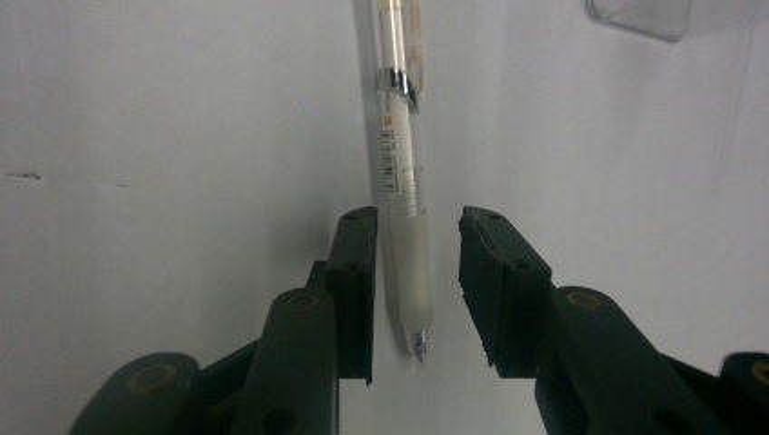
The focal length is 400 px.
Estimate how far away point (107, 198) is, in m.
0.099
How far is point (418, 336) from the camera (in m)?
0.134
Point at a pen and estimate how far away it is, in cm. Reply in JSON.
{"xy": [407, 187], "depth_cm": 12.1}
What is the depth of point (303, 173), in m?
0.116
